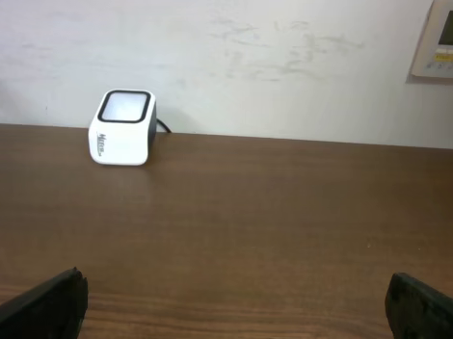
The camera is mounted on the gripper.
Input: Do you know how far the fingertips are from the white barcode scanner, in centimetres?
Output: The white barcode scanner is 43.2 cm away.
